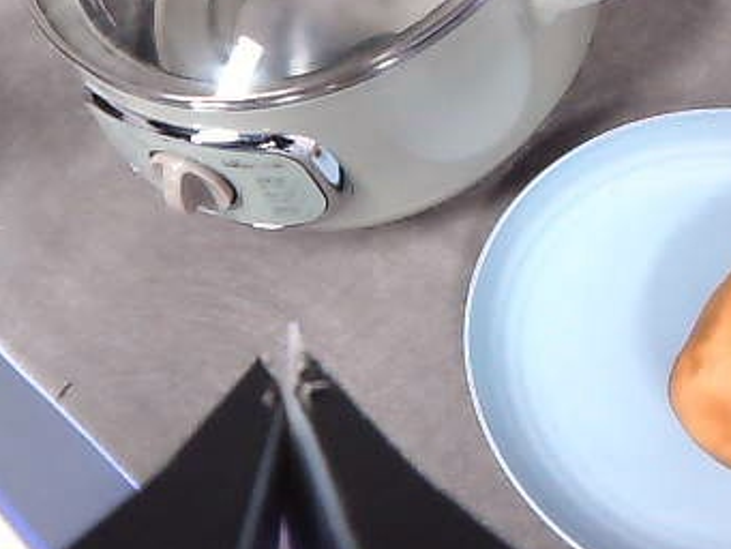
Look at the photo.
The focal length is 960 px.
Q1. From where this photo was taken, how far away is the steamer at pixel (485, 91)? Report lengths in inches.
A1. 15.0 inches

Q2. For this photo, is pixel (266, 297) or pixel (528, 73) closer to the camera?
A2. Pixel (528, 73)

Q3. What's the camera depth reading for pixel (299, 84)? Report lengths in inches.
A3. 13.6 inches

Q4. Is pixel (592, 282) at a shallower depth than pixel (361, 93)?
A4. No

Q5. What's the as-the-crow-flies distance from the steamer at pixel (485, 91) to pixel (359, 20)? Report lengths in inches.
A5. 4.9 inches

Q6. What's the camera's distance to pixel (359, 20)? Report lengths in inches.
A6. 18.9 inches

